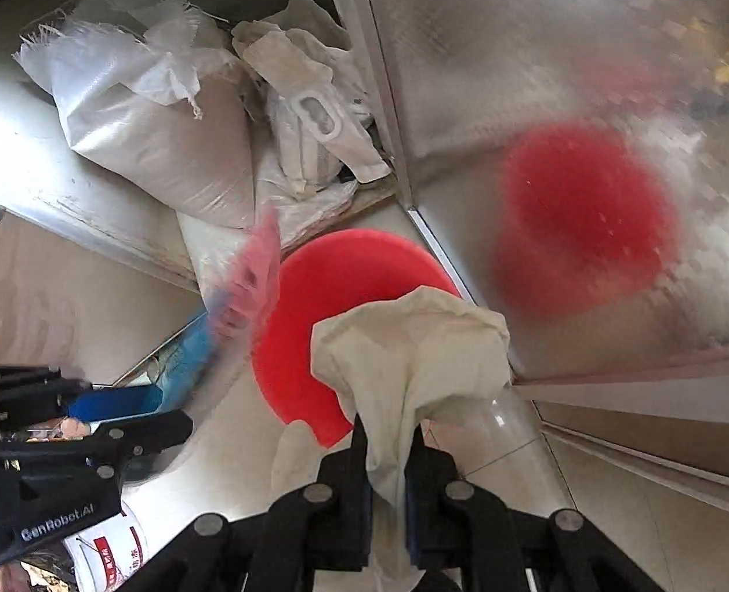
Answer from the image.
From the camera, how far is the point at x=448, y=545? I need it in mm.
Around 60 mm.
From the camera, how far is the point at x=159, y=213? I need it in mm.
Around 440 mm.
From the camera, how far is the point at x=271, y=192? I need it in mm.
Around 478 mm.
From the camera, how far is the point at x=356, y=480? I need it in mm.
Around 81 mm.
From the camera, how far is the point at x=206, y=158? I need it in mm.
Around 367 mm.
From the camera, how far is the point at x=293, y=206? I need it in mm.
Around 483 mm.
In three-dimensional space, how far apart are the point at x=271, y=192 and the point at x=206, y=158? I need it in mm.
Around 125 mm.
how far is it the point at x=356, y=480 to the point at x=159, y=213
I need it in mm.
Around 496 mm.
